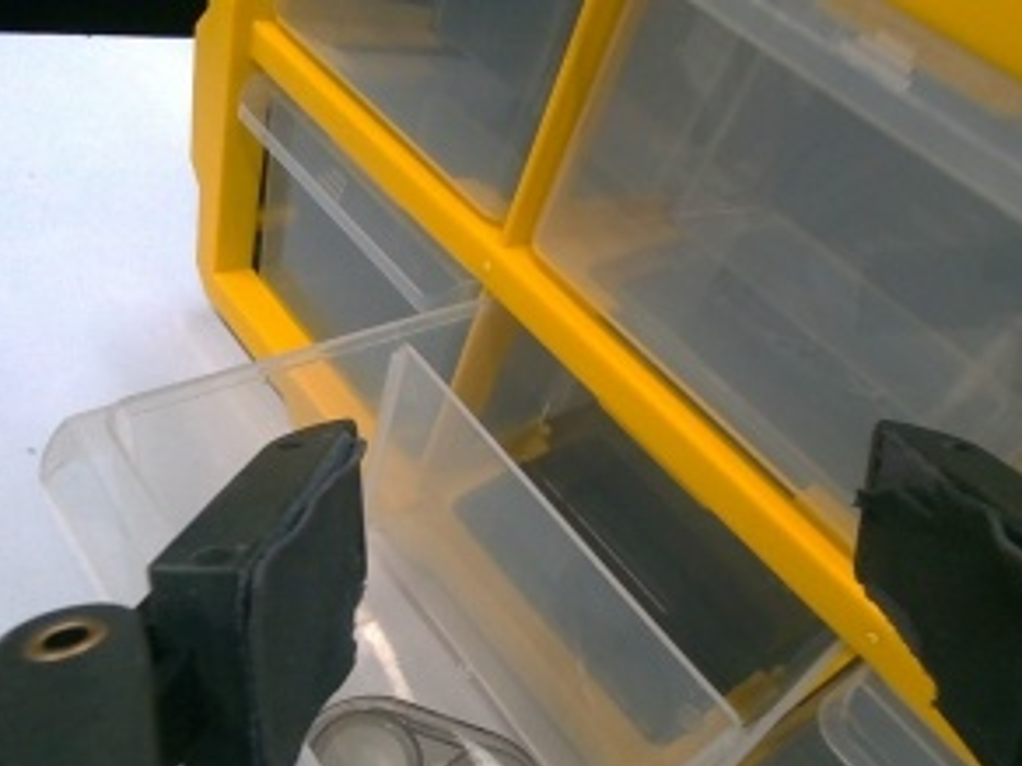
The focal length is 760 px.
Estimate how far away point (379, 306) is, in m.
0.239
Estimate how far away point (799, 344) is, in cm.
14.7
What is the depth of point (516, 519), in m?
0.172
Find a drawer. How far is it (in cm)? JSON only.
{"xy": [866, 239], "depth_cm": 13.2}
